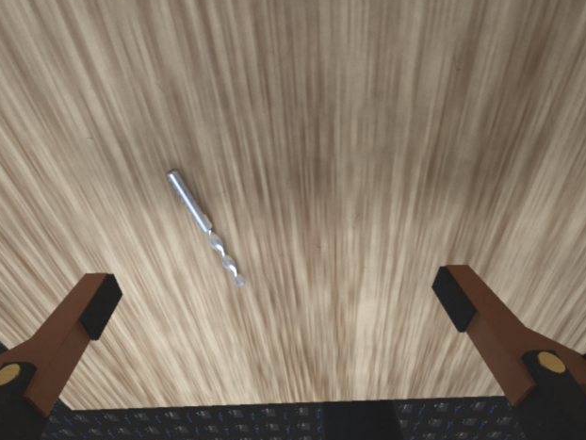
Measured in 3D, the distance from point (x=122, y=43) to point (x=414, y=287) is 16.3 cm.
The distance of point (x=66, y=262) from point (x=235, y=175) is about 10.1 cm.
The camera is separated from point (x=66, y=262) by 13.8 cm.
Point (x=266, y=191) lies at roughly 12.0 cm from the camera.
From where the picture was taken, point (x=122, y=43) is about 8.8 cm away.
